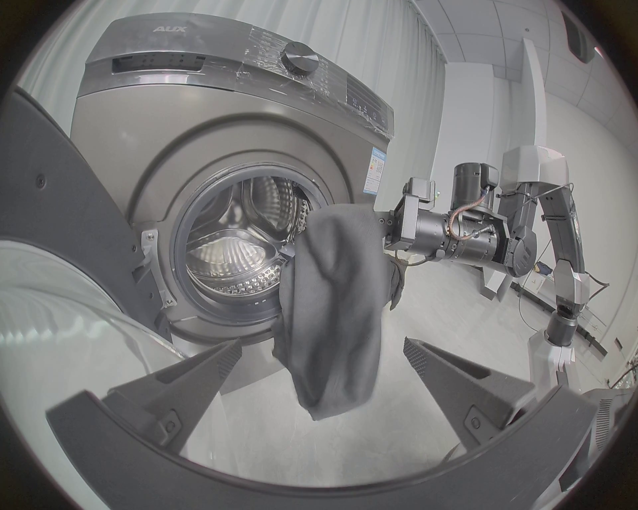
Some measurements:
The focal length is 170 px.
From where the camera is, is the spot at (191, 155) the more distant one compared to the spot at (251, 237)? True or false?
false
Find the depth of the spot at (365, 113).
281 mm
Estimate the camera's range to the spot at (296, 138).
247 mm
how far is it the spot at (191, 155) to the spot at (296, 138)
161 mm
I want to know how far the spot at (245, 367) is from the camera.
399 mm
What is the distance between the camera and the spot at (205, 114)?
151 mm
For this image, is the spot at (408, 113) less than 500 mm away from the camera? True or false?
false
how far apart the spot at (205, 114) and the spot at (408, 113)
1799 mm
